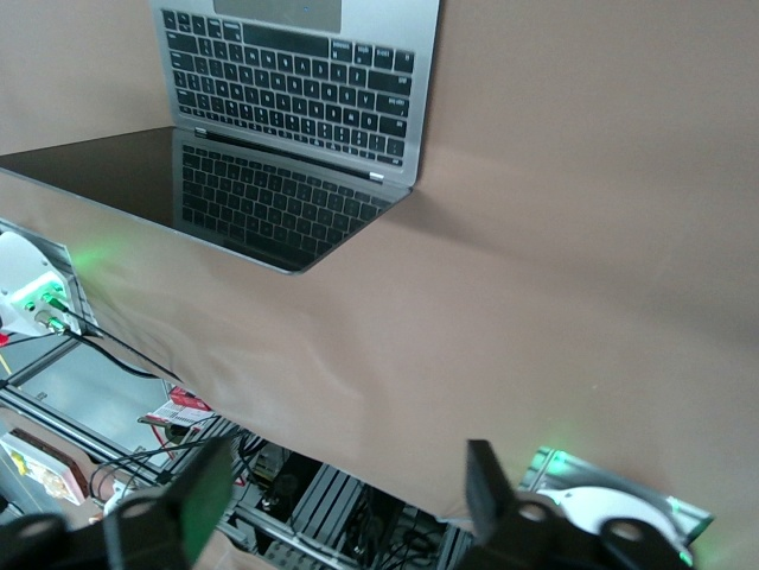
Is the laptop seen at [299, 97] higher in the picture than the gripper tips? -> Yes.
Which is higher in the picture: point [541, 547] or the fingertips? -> In the picture, the fingertips appear higher than point [541, 547].
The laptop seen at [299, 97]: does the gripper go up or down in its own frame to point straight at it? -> Move up.
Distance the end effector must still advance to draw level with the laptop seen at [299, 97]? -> Roughly 12.1 inches.
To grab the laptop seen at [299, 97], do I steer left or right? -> My answer: left.
